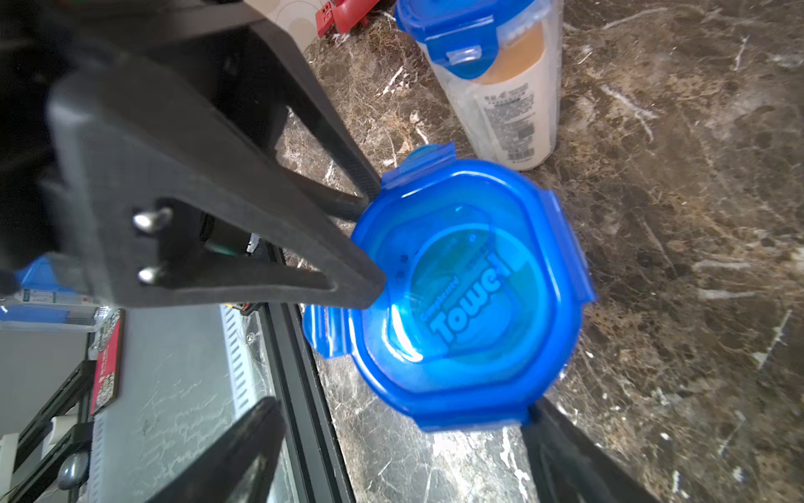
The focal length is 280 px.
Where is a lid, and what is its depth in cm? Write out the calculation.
Location: (459, 346)
Opposite edges: (394, 407), (526, 179)
Size in the image = sqrt((526 - 394)**2 + (407 - 179)**2) = 263 px
Actual size ~ 8.3 cm
Distance = focal length * actual size / size in the image = 280 * 8.3 / 263 = 8.8 cm
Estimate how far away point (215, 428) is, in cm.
34.7
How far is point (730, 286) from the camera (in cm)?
16.6
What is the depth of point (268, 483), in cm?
8.6
